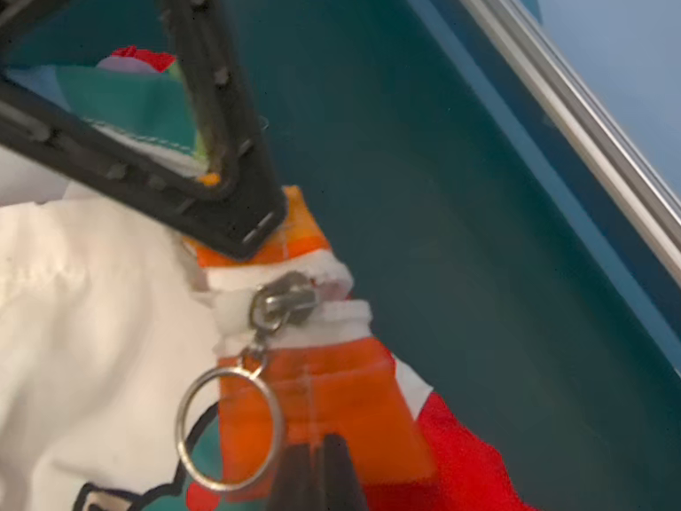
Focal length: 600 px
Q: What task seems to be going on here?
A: Handling a zipper by its pull
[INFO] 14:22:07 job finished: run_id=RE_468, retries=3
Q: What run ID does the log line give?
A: The run ID is RE_468.
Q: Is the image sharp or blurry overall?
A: Blurry
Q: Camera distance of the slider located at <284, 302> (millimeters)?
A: The slider located at <284, 302> lies at roughly 124mm from the camera.
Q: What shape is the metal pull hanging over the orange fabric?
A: It is a round ring.
